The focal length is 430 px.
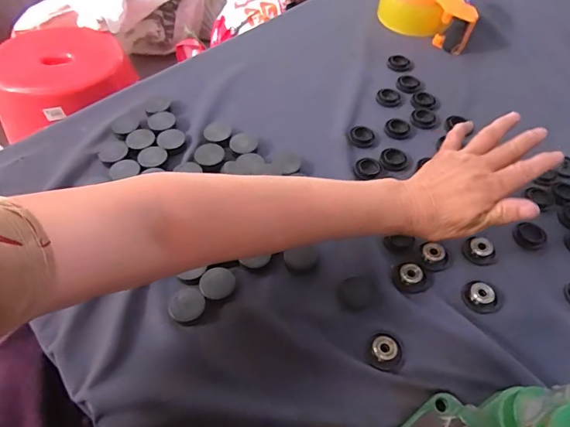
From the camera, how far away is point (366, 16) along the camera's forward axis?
0.725 meters

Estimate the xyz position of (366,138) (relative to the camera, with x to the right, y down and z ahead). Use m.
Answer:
(0.102, -0.093, 0.537)

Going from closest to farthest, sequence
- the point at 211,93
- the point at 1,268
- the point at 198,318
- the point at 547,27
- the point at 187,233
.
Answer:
the point at 1,268 < the point at 187,233 < the point at 198,318 < the point at 211,93 < the point at 547,27

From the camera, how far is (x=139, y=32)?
1262 millimetres

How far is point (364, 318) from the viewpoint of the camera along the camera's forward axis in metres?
0.406

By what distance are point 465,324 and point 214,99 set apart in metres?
0.404

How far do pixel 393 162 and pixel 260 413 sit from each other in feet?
1.043

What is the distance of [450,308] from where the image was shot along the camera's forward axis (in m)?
0.415

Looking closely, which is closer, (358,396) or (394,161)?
(358,396)

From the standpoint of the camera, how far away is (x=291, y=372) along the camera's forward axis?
376mm

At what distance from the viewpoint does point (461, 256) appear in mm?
451

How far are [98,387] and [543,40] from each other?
76.5 centimetres

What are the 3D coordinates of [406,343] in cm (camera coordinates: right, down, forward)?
(11.0, 11.8, 39.1)

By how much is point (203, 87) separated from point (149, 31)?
83.4 cm

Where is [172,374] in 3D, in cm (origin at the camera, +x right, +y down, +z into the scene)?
(-9.6, 13.7, 36.8)

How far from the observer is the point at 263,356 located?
0.384 meters

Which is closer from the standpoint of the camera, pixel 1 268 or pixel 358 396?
pixel 1 268

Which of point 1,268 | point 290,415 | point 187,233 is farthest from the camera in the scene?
point 290,415

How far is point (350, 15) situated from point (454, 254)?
1.544ft

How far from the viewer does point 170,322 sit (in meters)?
0.392

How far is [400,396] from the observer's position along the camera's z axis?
1.196 feet

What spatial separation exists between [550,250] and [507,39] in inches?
14.66

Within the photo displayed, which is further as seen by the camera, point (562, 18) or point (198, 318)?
point (562, 18)
